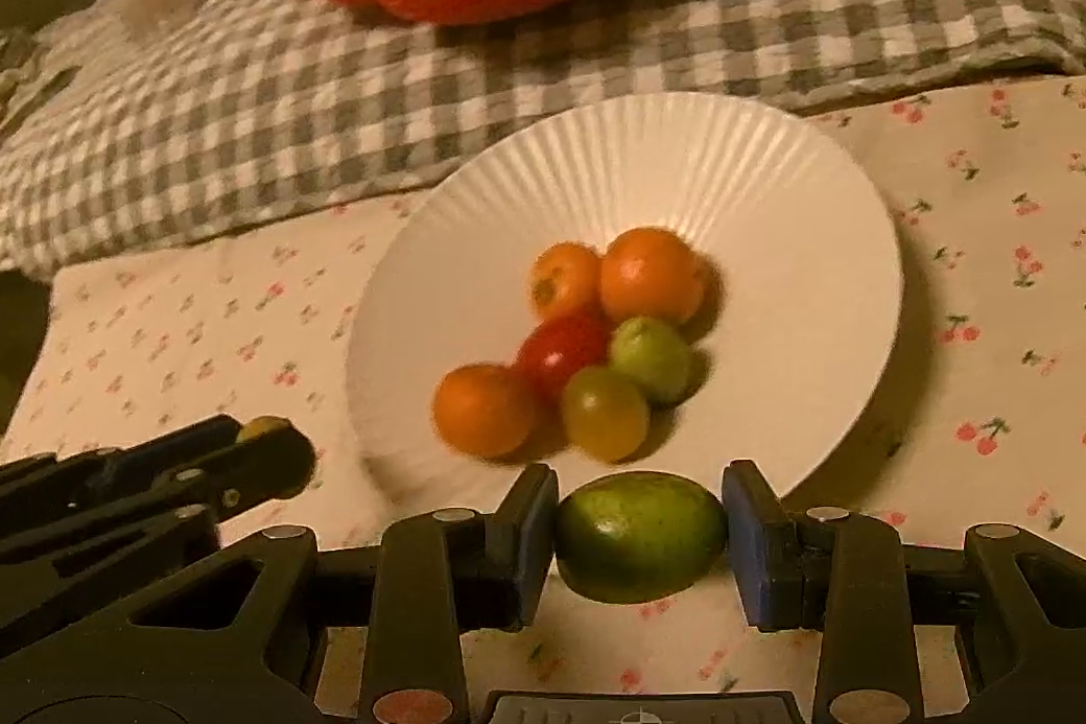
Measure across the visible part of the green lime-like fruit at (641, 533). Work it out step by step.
True span ≈ 2.1 cm
Opposite edges: (641, 471), (641, 603)
Span in pixels = 603 - 471 = 132 px
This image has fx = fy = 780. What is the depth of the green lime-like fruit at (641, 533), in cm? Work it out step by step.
Depth = focal length * true span / span in pixels = 780 * 2.1 / 132 = 12.4 cm
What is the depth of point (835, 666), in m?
0.063
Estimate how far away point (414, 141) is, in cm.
40.1
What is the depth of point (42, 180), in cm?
48.3
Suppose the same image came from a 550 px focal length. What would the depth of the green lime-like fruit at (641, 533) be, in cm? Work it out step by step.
Depth = focal length * true span / span in pixels = 550 * 2.1 / 132 = 8.8 cm
